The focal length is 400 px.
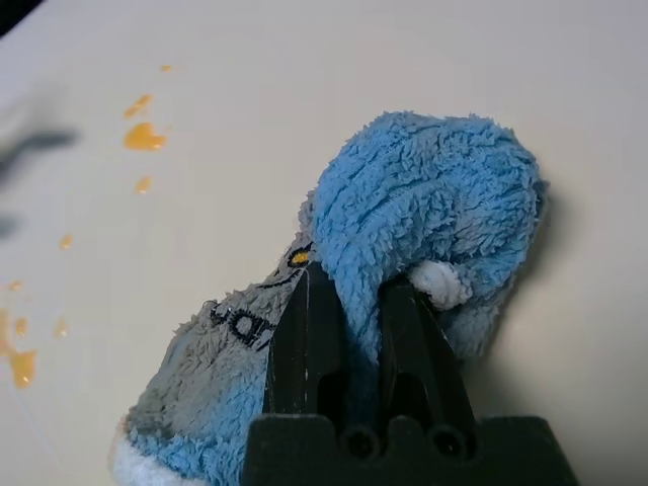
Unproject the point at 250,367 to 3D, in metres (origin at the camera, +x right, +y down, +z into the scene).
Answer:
(-0.019, 0.034, 0.110)

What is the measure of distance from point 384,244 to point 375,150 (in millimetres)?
29

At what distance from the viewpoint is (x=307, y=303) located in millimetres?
95

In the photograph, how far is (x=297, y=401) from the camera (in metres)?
0.07

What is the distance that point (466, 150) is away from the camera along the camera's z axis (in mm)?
111

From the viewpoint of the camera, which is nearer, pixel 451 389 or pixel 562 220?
pixel 451 389

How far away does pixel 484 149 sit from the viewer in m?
0.11

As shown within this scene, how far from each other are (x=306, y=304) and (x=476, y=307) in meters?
0.05

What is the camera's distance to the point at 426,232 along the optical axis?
105mm

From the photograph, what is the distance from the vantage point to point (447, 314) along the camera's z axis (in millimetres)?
111

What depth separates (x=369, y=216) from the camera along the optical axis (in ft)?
0.34

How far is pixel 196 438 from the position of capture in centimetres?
9.9

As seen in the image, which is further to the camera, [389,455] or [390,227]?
[390,227]

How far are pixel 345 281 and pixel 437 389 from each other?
0.03 metres

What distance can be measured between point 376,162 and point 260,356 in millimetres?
62

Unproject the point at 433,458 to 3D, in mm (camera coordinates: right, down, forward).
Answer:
(17, 32, 60)

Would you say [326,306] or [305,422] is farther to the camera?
[326,306]

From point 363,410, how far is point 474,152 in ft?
0.24

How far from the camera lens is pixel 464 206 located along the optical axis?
108 millimetres

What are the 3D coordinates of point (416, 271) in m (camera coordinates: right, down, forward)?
(0.026, 0.008, 0.105)
